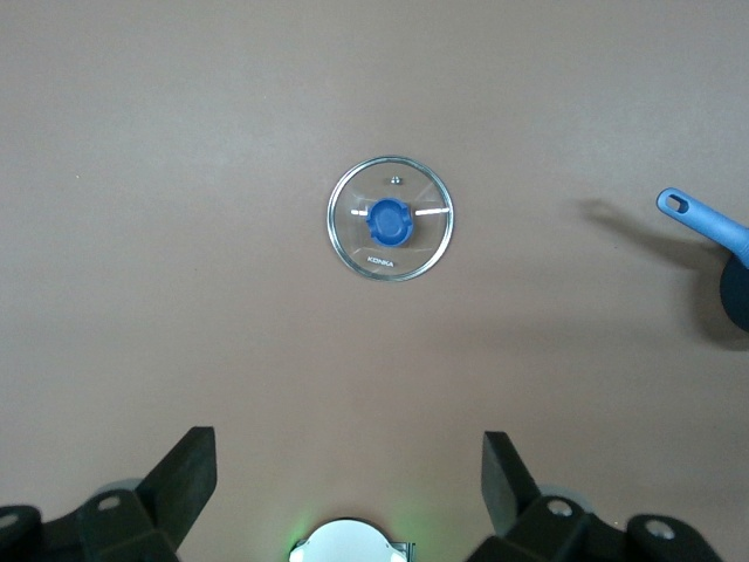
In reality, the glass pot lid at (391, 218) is 0.173 metres wide.
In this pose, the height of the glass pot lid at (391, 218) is 0.055 metres.
